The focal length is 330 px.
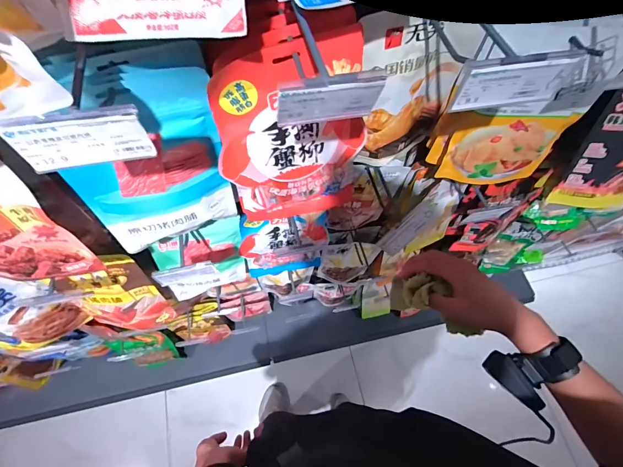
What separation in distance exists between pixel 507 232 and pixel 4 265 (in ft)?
3.769

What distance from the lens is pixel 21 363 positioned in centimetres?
104.8

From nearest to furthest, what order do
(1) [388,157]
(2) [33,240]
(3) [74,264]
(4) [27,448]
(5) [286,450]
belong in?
1. (2) [33,240]
2. (3) [74,264]
3. (5) [286,450]
4. (1) [388,157]
5. (4) [27,448]

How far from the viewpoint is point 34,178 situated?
0.344m

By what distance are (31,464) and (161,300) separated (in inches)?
53.54

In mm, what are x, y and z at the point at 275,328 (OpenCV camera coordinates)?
(-145, 384, 1325)

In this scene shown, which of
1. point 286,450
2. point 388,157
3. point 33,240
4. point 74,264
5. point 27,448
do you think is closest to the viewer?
point 33,240

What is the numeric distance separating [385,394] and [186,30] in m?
1.559

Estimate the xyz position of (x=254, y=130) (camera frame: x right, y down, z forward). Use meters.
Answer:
(-0.066, -0.119, 0.377)

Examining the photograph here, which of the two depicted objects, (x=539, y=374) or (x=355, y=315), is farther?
(x=355, y=315)

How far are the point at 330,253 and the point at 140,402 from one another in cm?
132.8

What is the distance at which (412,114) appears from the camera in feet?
1.655

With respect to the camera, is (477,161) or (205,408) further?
(205,408)

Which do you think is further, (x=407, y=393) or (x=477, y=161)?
(x=407, y=393)

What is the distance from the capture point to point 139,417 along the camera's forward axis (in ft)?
5.147

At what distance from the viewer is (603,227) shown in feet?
3.899

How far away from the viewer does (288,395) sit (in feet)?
4.484

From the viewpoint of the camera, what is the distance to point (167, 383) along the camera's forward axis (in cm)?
125.5

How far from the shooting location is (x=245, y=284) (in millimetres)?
980

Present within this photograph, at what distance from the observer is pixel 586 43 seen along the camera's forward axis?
1.245 feet

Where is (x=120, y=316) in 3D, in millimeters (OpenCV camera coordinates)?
(-372, 162, 640)

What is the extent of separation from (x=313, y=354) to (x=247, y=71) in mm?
1262

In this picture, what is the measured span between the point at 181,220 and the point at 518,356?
1.541 feet
